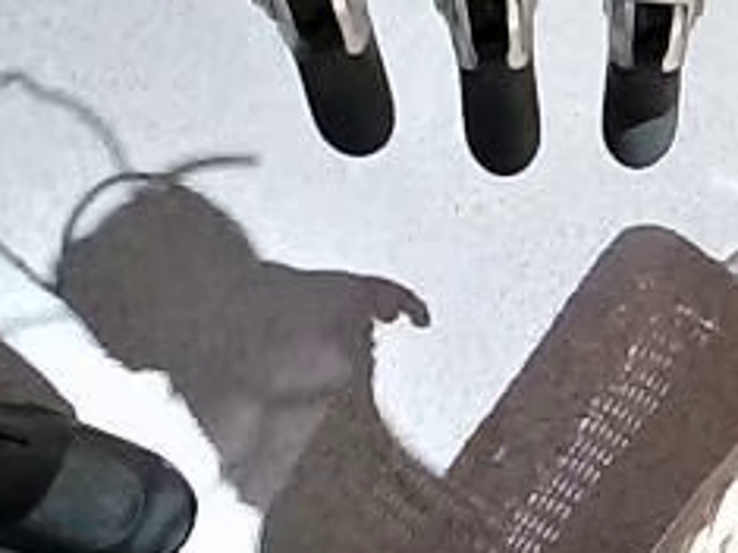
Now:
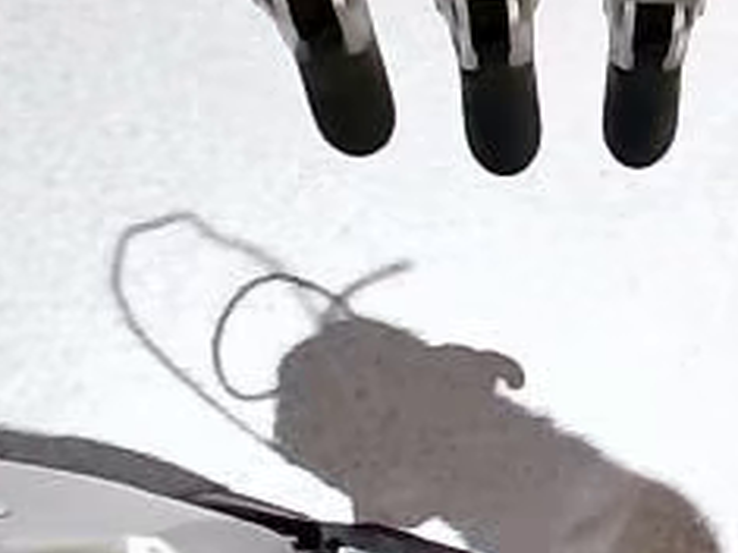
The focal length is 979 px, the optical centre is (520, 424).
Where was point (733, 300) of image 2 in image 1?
[450, 188]
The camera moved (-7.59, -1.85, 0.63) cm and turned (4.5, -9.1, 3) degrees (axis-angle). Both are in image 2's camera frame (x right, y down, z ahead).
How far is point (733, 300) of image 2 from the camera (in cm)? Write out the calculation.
Same point in image 1: (450, 188)
Lens distortion: small
Without the rotation = (450, 188) rotated by (-4.5, 9.1, -3) degrees = (596, 268)
Parallax in x = 596 - 733 = -137 px
Pixels from centre = 596 - 520 = 76 px
Depth = (focal length * move right - pixels from centre * move ahead) / parallax = (979 * (-7.59) - 76 * 0.63) / (-137) = (-7430.61 - 47.88) / (-137) = -7478.49 / (-137) = 54.6 cm
